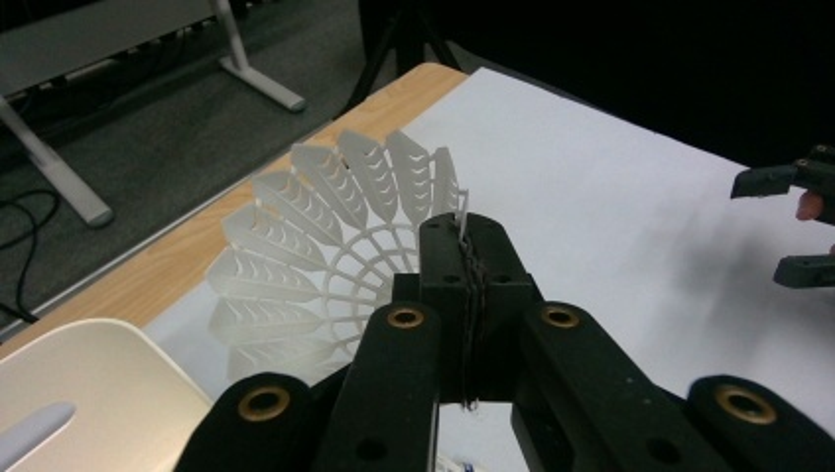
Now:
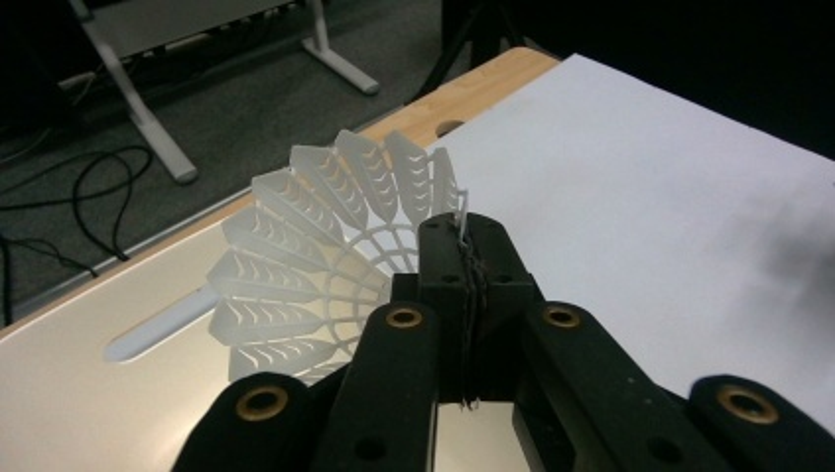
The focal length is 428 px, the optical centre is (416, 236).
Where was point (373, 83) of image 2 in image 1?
[298, 99]
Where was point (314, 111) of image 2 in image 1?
[238, 134]
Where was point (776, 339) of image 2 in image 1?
[694, 361]
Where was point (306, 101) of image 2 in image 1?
[229, 124]
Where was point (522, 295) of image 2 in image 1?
on the gripper
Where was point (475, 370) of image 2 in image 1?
on the gripper
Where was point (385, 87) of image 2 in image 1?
[311, 102]
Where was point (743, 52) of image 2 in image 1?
[649, 47]
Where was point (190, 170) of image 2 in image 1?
[103, 211]
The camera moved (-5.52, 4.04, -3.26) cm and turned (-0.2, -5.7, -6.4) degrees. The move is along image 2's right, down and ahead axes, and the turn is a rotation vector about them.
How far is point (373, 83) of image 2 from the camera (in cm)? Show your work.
In image 1: (298, 99)
Lens distortion: small
Without the rotation = (298, 99) rotated by (0.2, 5.7, 6.4) degrees = (358, 90)
Parallax in x = 358 - 373 = -15 px
Pixels from centre = 358 - 416 = -58 px
Depth = (focal length * move right - pixels from centre * move ahead) / parallax = (428 * (-5.52) - (-58) * (-3.26)) / (-15) = (-2362.56 - 189.08) / (-15) = -2551.64 / (-15) = 170.1 cm
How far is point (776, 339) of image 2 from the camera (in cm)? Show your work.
In image 1: (694, 361)
Lens distortion: small
Without the rotation = (694, 361) rotated by (0.2, 5.7, 6.4) degrees = (741, 403)
Parallax in y = 403 - 339 = 64 px
Pixels from centre = 403 - 236 = 167 px
Depth = (focal length * move down - pixels from centre * move ahead) / parallax = (428 * 4.04 - 167 * (-3.26)) / 64 = (1729.12 - (-544.42)) / 64 = 2273.54 / 64 = 35.5 cm
